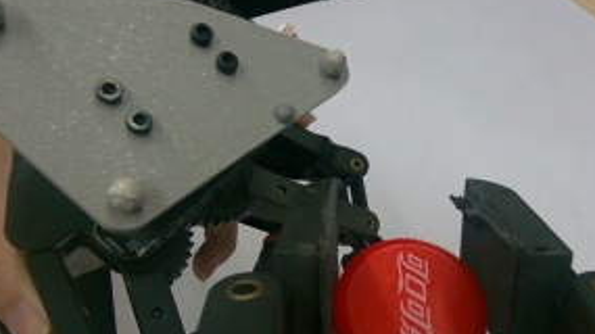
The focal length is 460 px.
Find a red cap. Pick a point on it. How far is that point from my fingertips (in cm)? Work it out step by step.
Where the fingertips would meet: pixel (396, 216), depth ≈ 11.2 cm
Red cap: pixel (410, 324), depth ≈ 7.8 cm
Ahead = object depth − fingertip depth = 7.8 − 11.2 = -3.4 cm
Right of the fingertips ≈ 0.0 cm
Down from the fingertips ≈ 1.7 cm
Straight-line distance = √(ahead² + right² + down²) = √((-3.4)² + 0.0² + 1.7²) = 3.8 cm
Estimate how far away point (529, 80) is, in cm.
41.4
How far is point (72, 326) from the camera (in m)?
0.11
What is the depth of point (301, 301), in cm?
7.3
